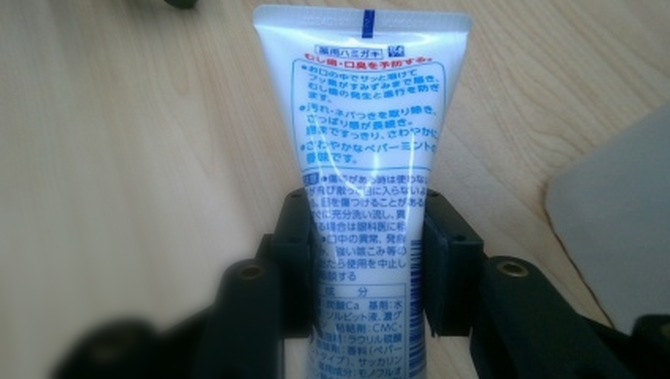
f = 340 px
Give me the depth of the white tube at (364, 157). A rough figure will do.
8 centimeters
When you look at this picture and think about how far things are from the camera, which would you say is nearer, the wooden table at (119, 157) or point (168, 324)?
point (168, 324)
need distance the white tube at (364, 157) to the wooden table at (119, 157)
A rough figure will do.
15 centimeters
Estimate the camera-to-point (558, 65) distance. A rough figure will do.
17 centimeters
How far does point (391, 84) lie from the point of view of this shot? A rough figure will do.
8 centimeters
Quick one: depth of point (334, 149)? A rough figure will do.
8 centimeters
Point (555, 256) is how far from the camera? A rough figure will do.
15 centimeters
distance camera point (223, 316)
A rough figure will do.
6 centimeters
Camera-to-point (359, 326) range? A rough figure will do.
8 centimeters
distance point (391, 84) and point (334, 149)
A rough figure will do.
2 centimeters
